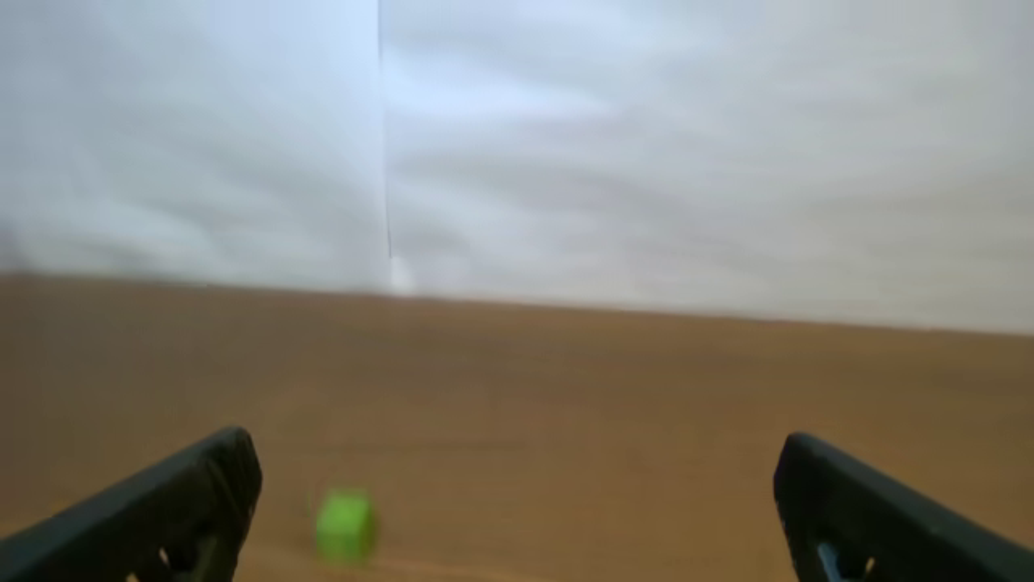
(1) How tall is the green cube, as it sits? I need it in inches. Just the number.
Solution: 1.0
